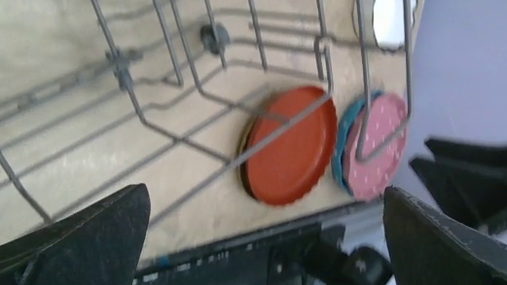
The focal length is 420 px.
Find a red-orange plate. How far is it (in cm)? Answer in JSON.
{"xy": [288, 144], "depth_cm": 58.1}
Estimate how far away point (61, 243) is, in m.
0.089
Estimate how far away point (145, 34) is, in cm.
38.9
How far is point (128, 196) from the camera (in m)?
0.127
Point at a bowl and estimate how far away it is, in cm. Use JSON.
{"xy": [386, 6], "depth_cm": 70.2}
